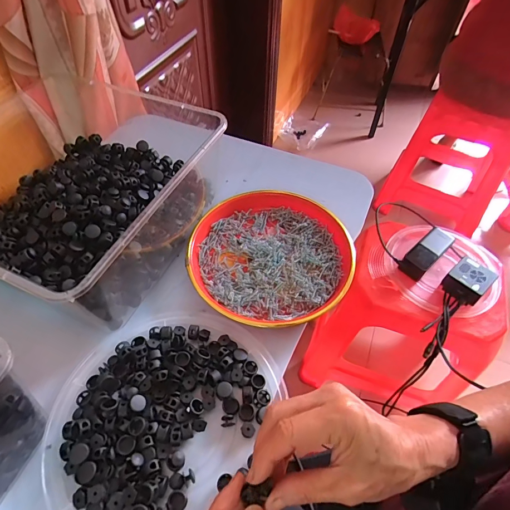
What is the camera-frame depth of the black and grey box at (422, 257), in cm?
75.5
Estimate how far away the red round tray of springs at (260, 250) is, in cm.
46.8
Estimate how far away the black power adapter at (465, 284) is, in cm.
71.4
